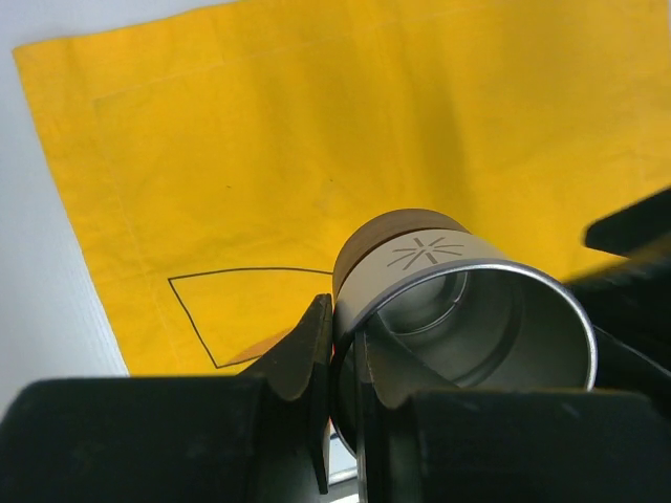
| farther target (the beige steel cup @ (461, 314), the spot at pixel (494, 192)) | the spot at pixel (494, 192) |
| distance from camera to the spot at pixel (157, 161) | 329 mm |
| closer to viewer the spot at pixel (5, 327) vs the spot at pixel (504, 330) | the spot at pixel (504, 330) |
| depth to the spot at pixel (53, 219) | 327 mm |
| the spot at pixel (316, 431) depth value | 86 mm |
